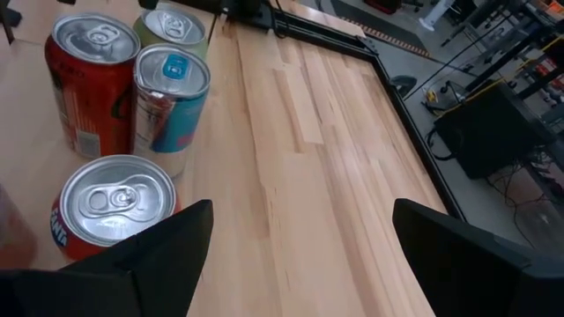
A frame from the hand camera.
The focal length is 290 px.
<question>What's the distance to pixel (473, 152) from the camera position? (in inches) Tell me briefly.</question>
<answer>Looking through the camera, pixel (473, 152) is about 88.4 inches away.</answer>
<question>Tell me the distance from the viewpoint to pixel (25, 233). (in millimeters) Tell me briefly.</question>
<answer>The distance from the camera to pixel (25, 233) is 211 millimeters.</answer>
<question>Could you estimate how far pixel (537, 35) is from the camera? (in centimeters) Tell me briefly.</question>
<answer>The camera is separated from pixel (537, 35) by 239.6 centimeters.</answer>
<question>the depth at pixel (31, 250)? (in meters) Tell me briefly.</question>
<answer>Pixel (31, 250) sits 0.217 meters from the camera.</answer>
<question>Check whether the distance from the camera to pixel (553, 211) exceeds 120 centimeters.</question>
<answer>yes</answer>
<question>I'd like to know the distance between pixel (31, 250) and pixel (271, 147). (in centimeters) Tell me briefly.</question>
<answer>The actual distance between pixel (31, 250) and pixel (271, 147) is close to 30.6 centimeters.</answer>
